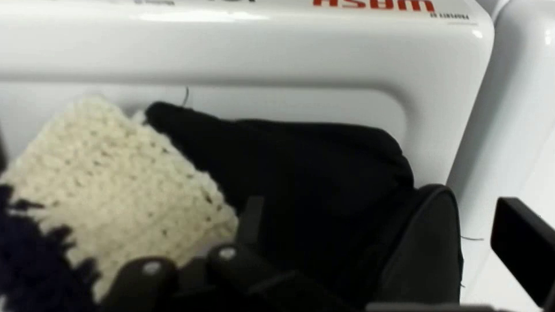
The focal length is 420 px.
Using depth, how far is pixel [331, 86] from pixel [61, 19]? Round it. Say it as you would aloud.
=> twelve centimetres
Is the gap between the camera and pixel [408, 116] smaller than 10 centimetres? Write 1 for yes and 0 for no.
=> 0
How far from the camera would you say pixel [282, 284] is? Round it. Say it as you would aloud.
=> nine centimetres
